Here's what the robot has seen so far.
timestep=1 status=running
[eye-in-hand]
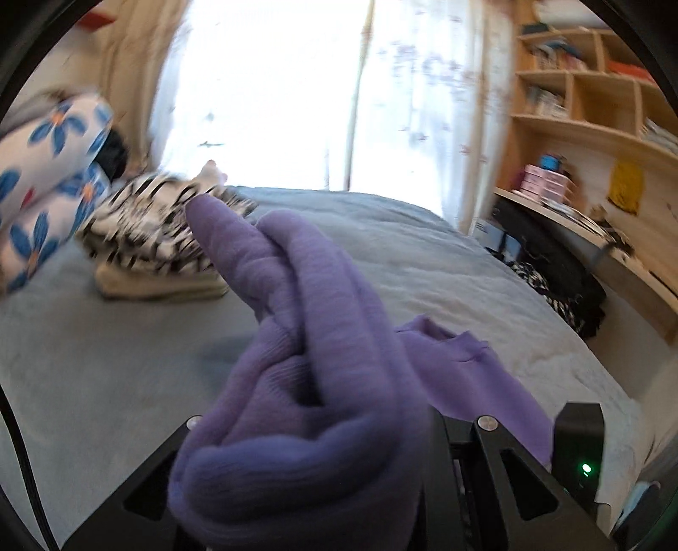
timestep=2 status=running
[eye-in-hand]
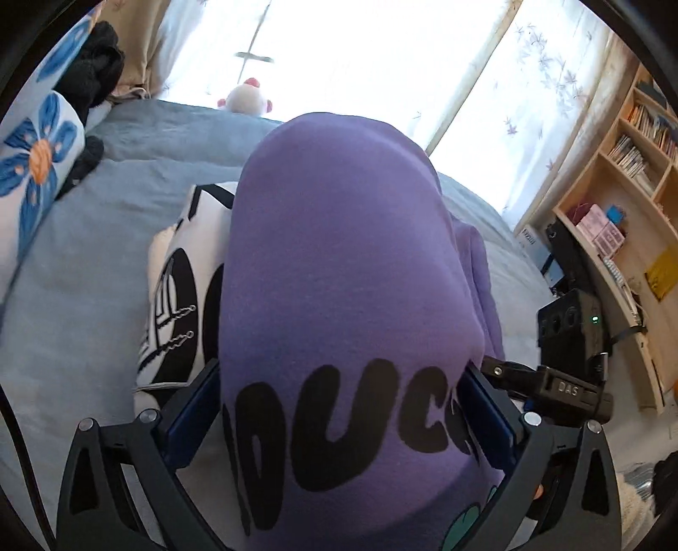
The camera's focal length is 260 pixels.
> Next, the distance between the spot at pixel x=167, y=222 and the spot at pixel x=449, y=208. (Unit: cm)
73.1 cm
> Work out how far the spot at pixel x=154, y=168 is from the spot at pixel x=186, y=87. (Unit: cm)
52.7 cm
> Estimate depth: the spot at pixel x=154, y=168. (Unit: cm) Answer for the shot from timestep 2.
33.0 cm
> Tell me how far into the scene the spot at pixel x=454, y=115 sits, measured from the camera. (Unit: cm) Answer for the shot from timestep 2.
72.0 cm
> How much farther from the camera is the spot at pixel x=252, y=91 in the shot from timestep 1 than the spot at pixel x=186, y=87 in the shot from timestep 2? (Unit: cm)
43.8 cm
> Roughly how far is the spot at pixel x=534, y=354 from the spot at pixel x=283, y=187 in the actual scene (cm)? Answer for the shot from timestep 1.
126.5 cm
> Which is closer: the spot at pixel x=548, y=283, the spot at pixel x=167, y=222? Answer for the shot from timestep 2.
the spot at pixel x=167, y=222
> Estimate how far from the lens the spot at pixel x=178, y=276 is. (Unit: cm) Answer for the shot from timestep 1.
35.9 cm
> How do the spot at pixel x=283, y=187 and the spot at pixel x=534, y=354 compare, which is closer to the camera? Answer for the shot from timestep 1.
the spot at pixel x=534, y=354
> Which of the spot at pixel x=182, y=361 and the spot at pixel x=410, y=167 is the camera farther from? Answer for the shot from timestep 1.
the spot at pixel x=410, y=167
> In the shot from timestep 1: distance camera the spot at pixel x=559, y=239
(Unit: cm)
87.9 cm
